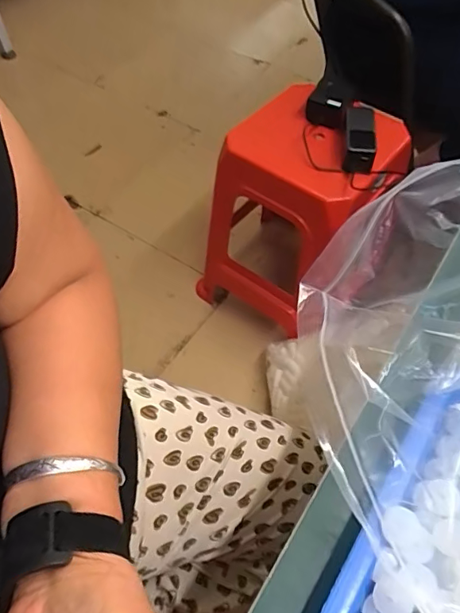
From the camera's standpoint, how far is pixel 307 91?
105.0cm

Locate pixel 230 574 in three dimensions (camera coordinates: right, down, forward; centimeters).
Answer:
(0.0, 32.0, 57.1)

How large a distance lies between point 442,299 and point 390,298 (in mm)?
33

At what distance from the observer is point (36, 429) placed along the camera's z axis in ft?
0.91

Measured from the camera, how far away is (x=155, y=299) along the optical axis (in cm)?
138.5

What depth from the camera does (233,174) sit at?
3.239 feet

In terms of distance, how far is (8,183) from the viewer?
25.3 centimetres

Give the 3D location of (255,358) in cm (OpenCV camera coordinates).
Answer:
(6.6, 13.5, 124.3)

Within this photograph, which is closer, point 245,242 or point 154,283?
point 154,283

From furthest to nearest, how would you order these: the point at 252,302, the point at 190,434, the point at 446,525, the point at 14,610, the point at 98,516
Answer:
the point at 252,302 → the point at 190,434 → the point at 446,525 → the point at 98,516 → the point at 14,610

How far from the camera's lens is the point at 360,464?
259 mm

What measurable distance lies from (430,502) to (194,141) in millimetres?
1724

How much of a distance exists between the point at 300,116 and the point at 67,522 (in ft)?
3.13

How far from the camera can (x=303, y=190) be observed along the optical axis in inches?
35.58

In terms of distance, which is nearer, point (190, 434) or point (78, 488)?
point (78, 488)

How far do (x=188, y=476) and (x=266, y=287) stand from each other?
67.4 cm

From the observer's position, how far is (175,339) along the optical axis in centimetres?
131.7

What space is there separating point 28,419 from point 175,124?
1.77m

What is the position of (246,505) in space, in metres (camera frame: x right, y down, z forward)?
(0.018, 0.219, 0.528)

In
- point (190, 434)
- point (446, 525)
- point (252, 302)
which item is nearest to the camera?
point (446, 525)

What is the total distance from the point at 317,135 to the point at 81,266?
31.46 inches

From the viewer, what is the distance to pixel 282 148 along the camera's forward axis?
1.00 metres
